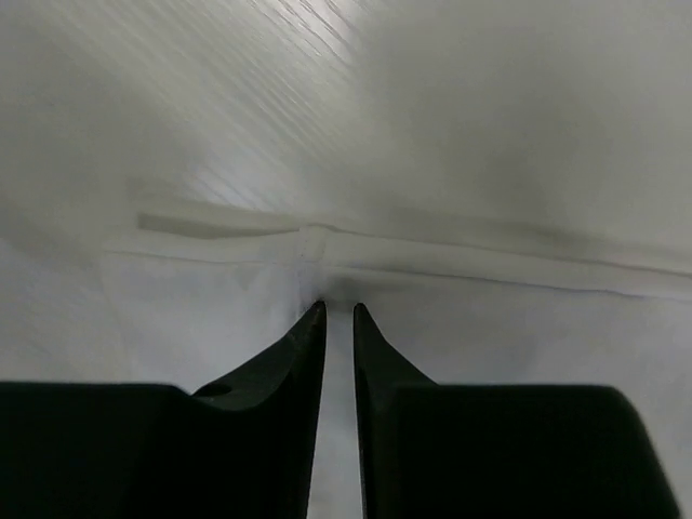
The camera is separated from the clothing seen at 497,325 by 15.3 centimetres.
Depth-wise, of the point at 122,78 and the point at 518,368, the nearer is the point at 122,78.
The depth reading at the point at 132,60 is 12.4 centimetres.
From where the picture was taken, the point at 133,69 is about 12.5 centimetres away.
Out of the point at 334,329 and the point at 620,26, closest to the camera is the point at 620,26.
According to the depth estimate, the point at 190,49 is 12.1 centimetres from the camera.
